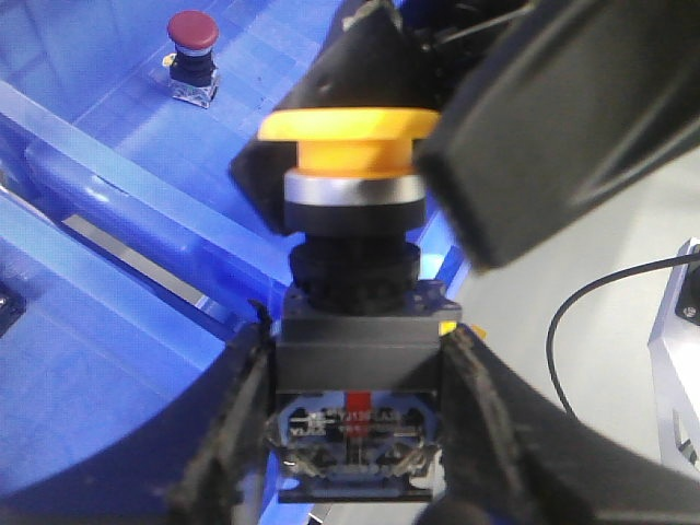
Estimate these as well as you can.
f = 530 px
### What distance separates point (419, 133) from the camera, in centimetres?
Approximately 9.8 centimetres.

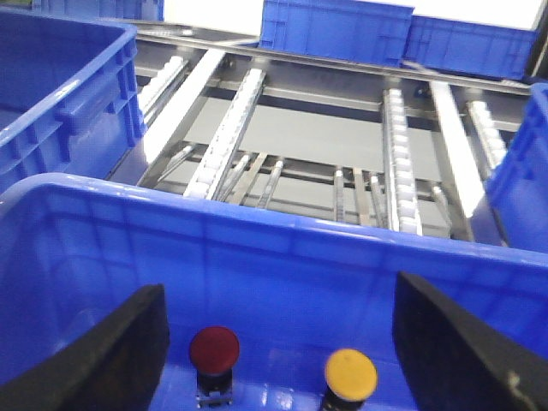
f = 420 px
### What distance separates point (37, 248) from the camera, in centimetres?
Approximately 34.0 centimetres.

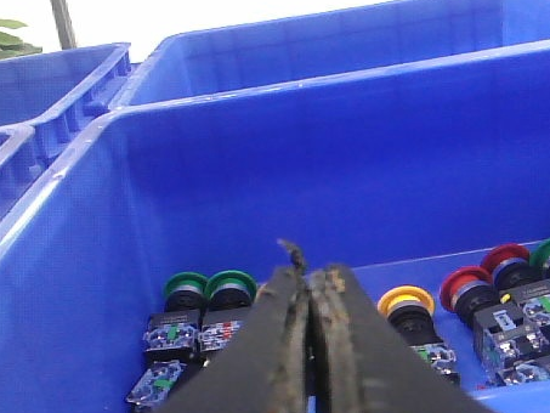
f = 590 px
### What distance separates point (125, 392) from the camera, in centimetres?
Approximately 36.3 centimetres.

